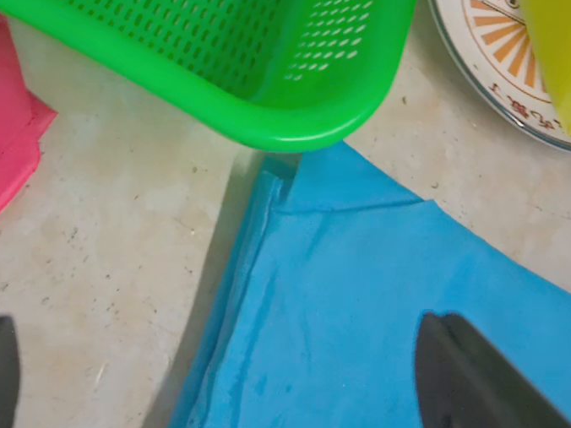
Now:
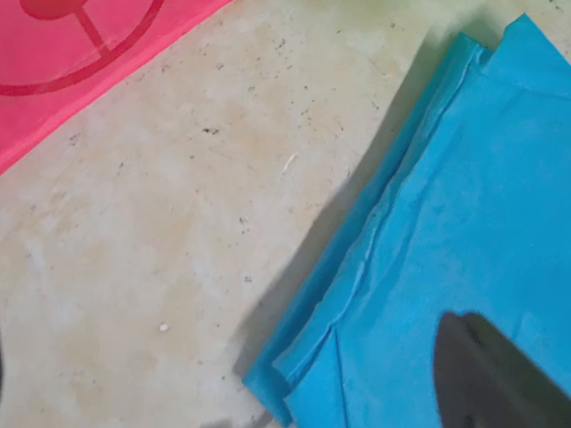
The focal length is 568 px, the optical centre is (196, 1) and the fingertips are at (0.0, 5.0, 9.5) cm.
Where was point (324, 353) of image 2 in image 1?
out of view
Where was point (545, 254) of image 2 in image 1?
[379, 389]
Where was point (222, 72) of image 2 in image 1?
[7, 292]
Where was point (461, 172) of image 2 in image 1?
[278, 332]
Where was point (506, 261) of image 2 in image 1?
[340, 416]
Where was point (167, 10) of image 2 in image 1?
out of view
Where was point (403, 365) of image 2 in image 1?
out of view
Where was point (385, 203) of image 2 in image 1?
[203, 402]
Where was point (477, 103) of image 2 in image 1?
[285, 245]
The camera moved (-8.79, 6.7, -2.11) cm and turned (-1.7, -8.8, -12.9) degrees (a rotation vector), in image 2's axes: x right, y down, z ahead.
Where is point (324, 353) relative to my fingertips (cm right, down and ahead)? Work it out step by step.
Same point in image 1: out of view, so can't triangulate
Estimated depth: about 24.6 cm
Right of the camera: about 5.5 cm
Down from the camera: about 14.2 cm
Offset = (right, down, depth) - fingertips = (5.5, 14.2, 24.6) - (0.0, 5.0, 9.5) = (5.5, 9.2, 15.1) cm
Would the fingertips close on that exact spot? no
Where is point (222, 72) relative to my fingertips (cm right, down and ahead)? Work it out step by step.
Same point in image 1: (7, 292)
Lens distortion: small
Corrected for the turn = (7, 292) rotated by (1.7, 8.8, 12.9) degrees = (47, 222)
Parallax in x = 47 - 222 = -175 px
Pixels from centre = 47 - 196 = -149 px
Depth = (focal length * move right - pixels from centre * move ahead) / parallax = (568 * (-8.79) - (-149) * (-2.11)) / (-175) = (-4992.72 - 314.39) / (-175) = -5307.11 / (-175) = 30.3 cm
Right of the camera: about 1.4 cm
Down from the camera: about 3.5 cm
Offset = (right, down, depth) - fingertips = (1.4, 3.5, 30.3) - (0.0, 5.0, 9.5) = (1.4, -1.5, 20.8) cm
Would the fingertips close on that exact spot? no
